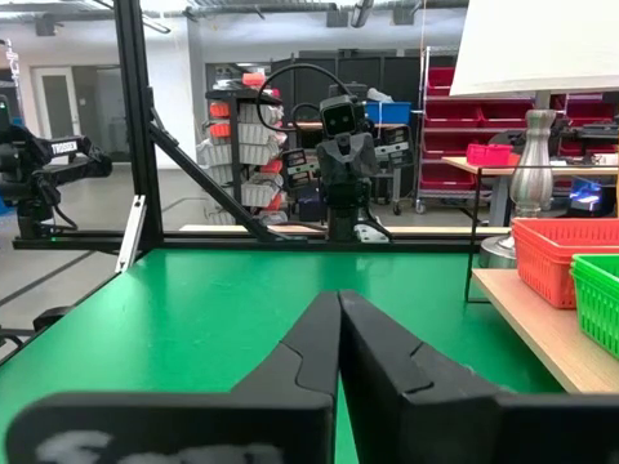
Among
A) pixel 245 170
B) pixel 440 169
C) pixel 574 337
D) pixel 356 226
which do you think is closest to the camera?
pixel 574 337

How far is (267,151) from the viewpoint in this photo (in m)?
2.667

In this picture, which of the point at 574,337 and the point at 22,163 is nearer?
the point at 574,337

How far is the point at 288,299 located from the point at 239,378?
7.07 inches

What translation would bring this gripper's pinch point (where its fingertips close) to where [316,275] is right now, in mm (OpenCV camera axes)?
(4, 48, 543)

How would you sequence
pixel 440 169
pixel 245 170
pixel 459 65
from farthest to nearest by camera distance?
pixel 440 169, pixel 245 170, pixel 459 65

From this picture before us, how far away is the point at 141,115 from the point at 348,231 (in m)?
0.415

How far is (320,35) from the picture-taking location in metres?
4.421

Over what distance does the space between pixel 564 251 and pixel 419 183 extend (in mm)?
3636

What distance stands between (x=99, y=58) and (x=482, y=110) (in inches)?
150.19

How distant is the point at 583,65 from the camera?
498 mm

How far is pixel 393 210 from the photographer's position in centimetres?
366.4

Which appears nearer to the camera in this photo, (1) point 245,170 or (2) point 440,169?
(1) point 245,170

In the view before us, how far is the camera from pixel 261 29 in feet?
14.636

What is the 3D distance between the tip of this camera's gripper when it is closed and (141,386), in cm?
34.1

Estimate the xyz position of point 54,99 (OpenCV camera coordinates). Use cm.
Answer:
(-265.8, -137.9, 423.0)

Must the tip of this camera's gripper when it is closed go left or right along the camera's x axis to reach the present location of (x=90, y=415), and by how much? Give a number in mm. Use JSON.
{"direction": "left", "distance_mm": 25}

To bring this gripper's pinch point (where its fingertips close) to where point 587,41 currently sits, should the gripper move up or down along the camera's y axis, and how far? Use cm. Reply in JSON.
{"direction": "up", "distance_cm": 24.3}

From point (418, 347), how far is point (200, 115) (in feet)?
16.071

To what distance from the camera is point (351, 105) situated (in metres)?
0.589

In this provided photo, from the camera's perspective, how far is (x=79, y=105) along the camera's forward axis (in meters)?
4.244

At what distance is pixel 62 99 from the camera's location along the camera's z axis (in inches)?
166.70

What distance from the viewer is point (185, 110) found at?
450.4 centimetres

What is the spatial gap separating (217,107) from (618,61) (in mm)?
2420

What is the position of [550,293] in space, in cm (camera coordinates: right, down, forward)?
(24.2, 6.2, 42.8)

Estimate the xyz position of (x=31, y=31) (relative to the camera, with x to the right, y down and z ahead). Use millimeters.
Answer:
(-2842, -2051, 4131)
